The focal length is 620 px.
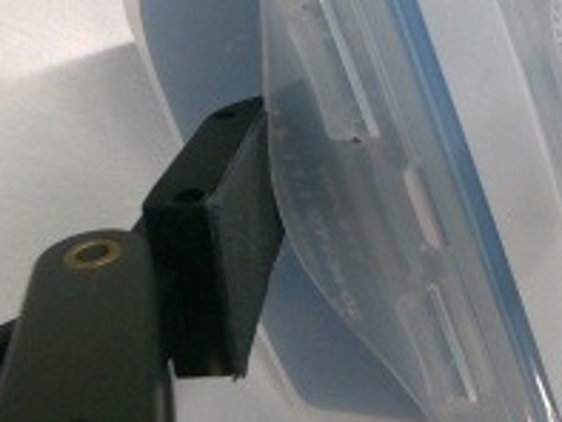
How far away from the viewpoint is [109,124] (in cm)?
14.5

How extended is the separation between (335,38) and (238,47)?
0.027 metres

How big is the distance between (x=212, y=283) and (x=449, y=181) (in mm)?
32

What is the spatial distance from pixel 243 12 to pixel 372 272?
1.73 inches

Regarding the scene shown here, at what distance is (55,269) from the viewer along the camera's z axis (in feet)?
0.235

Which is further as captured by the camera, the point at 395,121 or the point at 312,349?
the point at 312,349

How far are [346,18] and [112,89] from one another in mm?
87

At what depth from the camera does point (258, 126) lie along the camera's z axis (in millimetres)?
91

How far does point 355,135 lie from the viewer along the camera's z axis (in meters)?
0.082

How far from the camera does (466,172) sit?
0.079 meters

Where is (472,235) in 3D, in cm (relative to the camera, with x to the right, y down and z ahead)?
(2.6, 0.3, 8.0)

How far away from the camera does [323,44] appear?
0.258ft

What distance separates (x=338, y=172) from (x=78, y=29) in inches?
3.52

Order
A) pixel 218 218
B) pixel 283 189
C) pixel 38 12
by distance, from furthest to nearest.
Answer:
1. pixel 38 12
2. pixel 283 189
3. pixel 218 218

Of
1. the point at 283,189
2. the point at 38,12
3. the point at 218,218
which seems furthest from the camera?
the point at 38,12

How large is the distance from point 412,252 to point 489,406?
0.083 feet

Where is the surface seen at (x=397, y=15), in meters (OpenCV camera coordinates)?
(0.014, -0.024, 0.073)

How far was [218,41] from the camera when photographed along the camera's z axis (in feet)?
0.335

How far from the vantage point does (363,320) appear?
96mm

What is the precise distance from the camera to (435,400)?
0.304 ft

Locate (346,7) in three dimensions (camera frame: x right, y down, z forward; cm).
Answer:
(0.8, -2.5, 7.4)

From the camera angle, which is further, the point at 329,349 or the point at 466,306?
the point at 329,349

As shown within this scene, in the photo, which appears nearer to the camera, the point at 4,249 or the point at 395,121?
the point at 395,121
